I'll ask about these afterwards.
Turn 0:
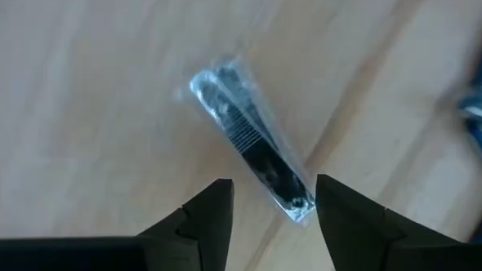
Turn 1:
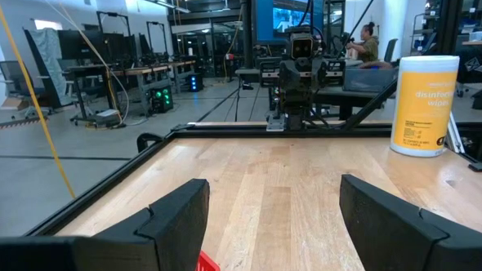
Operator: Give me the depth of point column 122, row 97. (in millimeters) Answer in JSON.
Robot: {"value_mm": 4706}
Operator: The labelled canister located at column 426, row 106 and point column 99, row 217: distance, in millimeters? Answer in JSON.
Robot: {"value_mm": 653}
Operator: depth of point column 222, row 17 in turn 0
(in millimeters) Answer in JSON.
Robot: {"value_mm": 107}
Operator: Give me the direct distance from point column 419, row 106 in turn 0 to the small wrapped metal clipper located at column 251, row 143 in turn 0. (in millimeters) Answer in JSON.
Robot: {"value_mm": 85}
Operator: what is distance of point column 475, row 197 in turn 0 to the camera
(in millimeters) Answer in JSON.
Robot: {"value_mm": 141}
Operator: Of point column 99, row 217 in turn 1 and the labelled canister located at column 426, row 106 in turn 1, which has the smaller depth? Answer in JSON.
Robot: {"value": "point column 99, row 217 in turn 1"}
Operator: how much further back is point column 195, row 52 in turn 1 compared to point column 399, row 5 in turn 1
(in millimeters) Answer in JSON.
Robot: {"value_mm": 1128}
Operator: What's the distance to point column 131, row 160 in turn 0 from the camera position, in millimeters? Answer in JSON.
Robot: {"value_mm": 115}
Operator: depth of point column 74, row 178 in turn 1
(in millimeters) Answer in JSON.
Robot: {"value_mm": 2549}
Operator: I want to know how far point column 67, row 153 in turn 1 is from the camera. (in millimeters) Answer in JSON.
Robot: {"value_mm": 3172}
